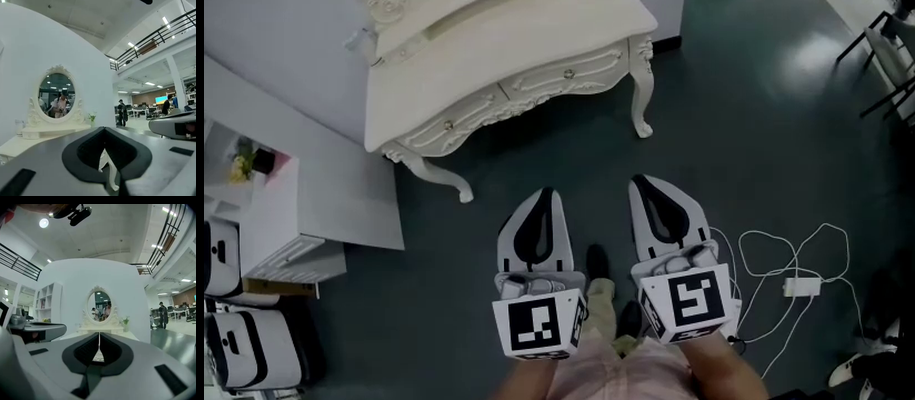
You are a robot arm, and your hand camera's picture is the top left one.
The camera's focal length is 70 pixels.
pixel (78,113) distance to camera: 92 cm
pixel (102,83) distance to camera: 121 cm
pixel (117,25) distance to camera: 303 cm
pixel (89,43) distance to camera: 119 cm
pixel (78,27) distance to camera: 327 cm
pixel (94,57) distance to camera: 121 cm
